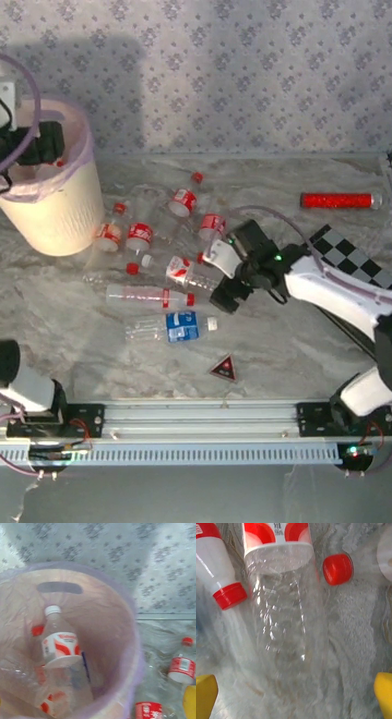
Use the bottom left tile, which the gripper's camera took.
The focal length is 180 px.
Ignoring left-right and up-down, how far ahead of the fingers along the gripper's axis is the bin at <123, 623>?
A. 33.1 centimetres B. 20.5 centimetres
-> B
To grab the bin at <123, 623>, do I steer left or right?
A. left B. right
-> B
